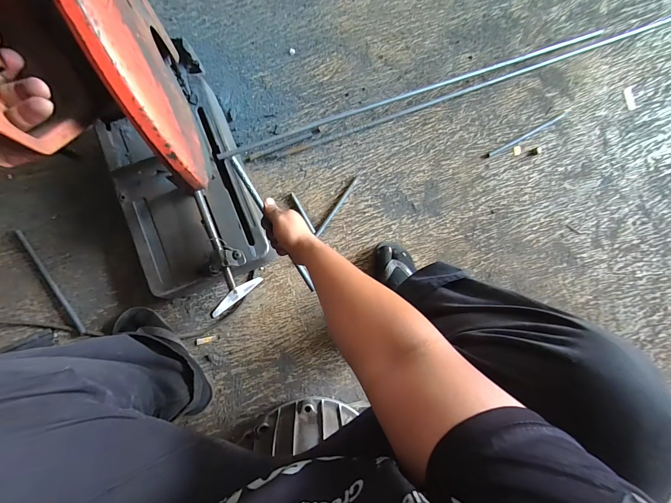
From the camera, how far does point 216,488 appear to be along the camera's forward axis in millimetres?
332

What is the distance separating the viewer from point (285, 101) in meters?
0.72

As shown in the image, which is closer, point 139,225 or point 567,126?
point 139,225

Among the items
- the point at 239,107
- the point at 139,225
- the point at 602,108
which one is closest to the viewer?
the point at 139,225

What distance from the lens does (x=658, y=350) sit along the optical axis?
2.381ft

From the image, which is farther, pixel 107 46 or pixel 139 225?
pixel 139 225

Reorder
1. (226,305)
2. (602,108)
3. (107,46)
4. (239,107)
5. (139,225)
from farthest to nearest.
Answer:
(602,108), (239,107), (139,225), (226,305), (107,46)

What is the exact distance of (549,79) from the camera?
2.572 ft

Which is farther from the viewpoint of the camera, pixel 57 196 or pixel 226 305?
pixel 57 196

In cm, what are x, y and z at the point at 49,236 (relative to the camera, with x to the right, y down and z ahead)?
(-63.2, -3.2, 63.9)

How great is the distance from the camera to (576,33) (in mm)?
803

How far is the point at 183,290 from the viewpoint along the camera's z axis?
597mm

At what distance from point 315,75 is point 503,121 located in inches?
19.78

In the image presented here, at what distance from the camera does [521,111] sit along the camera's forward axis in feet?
2.50

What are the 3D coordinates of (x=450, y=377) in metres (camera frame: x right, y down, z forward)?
(0.093, 0.102, 0.234)

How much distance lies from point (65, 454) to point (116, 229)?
1.710ft

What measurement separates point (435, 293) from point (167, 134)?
0.41 meters

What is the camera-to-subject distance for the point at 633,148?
0.79 m

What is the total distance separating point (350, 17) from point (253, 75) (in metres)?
0.30

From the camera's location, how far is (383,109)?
0.74m

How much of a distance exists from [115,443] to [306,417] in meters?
0.37

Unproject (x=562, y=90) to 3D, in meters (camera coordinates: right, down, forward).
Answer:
(0.614, -0.434, 0.781)

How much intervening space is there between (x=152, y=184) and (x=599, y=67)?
1190mm
